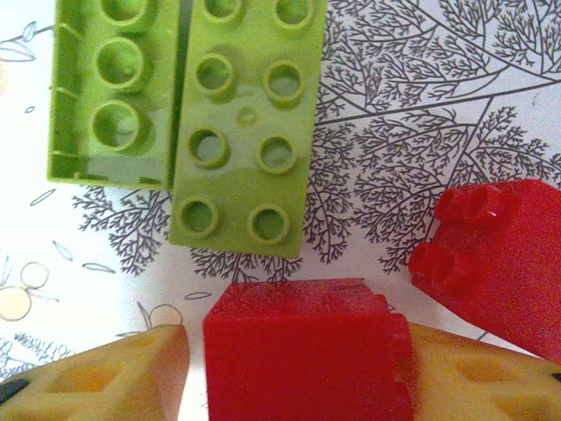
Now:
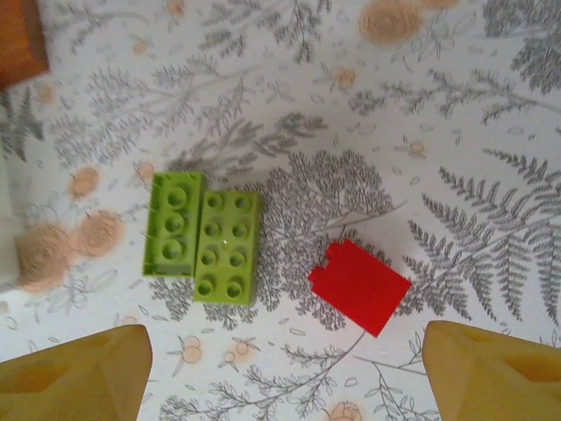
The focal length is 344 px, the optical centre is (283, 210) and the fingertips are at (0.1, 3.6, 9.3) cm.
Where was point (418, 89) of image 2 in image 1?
out of view
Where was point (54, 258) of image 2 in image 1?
out of view
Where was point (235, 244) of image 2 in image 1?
[271, 116]
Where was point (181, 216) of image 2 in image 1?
[137, 46]
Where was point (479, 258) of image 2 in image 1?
out of view
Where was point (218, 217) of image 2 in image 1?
[232, 47]
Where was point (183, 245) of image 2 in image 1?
[144, 115]
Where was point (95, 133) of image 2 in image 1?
out of view
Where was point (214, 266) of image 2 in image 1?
[219, 166]
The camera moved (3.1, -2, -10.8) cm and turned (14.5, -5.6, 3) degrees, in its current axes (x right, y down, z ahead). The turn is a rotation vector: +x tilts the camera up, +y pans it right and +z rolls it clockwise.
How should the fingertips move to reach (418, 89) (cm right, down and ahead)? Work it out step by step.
In image 1: out of view, so can't triangulate
Estimated depth ≈ 21.8 cm
Right of the camera = (x − centre x) × depth ÷ focal length = (418 − 283) × 21.8 ÷ 344 = 8.6 cm
Down from the camera = (y − centre y) × depth ÷ focal length = (89 − 210) × 21.8 ÷ 344 = -7.7 cm
Offset = (right, down, depth) − fingertips = (8.6, -7.7, 21.8) − (0.1, 3.6, 9.3) = (8.5, -11.3, 12.5) cm
Would the fingertips close on that exact spot? no
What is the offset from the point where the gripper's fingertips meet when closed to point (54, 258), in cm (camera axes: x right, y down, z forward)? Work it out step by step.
In image 1: out of view, so can't triangulate
Estimated depth ≈ 22.3 cm
Right of the camera ≈ -15.0 cm
Down from the camera ≈ 3.2 cm
Offset = (right, down, depth) − fingertips = (-15.0, 3.2, 22.3) − (0.1, 3.6, 9.3) = (-15.1, -0.4, 13.0) cm
Would the fingertips close on that exact spot? no
